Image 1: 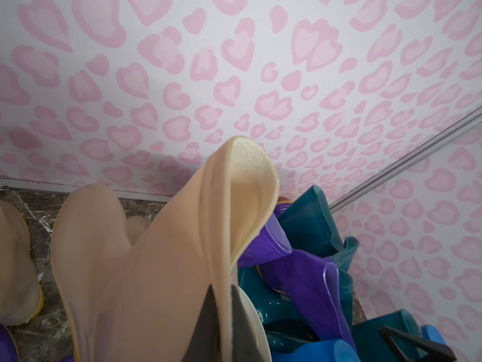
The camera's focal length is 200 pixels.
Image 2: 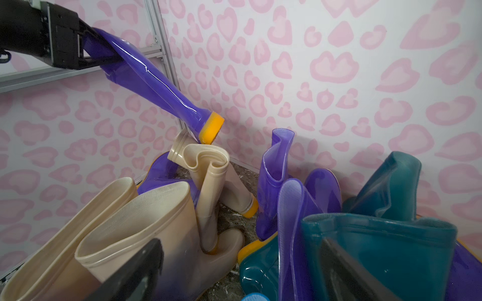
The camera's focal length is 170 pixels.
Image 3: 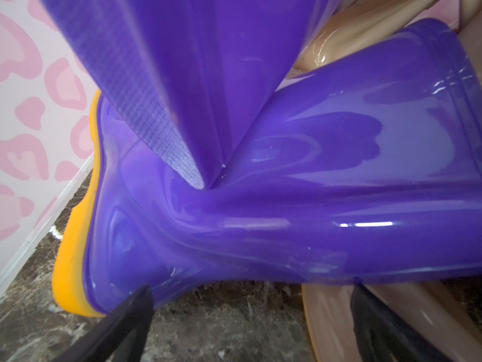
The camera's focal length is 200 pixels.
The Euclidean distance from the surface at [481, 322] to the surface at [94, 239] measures 24.7 centimeters.
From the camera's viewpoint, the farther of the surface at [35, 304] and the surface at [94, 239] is the surface at [35, 304].
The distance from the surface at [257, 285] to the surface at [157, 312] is 7.7 centimeters.
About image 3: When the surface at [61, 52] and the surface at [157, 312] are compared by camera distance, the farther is the surface at [61, 52].
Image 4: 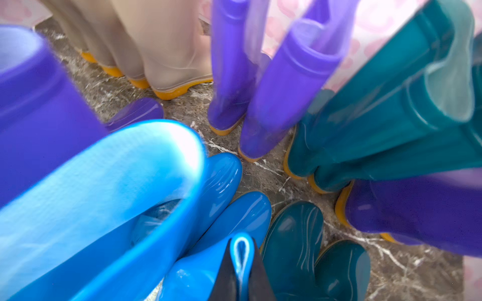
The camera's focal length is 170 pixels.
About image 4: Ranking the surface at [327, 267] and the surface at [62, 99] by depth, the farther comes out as the surface at [327, 267].
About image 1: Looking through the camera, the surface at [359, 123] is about 60.1 centimeters away.
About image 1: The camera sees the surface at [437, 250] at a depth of 71.3 centimeters.
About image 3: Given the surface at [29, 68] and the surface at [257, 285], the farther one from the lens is the surface at [29, 68].
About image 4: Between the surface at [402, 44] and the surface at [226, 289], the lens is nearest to the surface at [226, 289].
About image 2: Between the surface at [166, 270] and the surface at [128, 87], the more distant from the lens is the surface at [128, 87].
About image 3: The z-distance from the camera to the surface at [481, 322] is 12.0 centimeters.
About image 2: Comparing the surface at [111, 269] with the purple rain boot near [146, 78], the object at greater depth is the purple rain boot near [146, 78].
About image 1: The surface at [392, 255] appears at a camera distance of 81.1 centimeters.
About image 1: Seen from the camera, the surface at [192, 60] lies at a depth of 35.6 centimeters.
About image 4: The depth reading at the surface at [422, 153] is 15.8 centimeters.
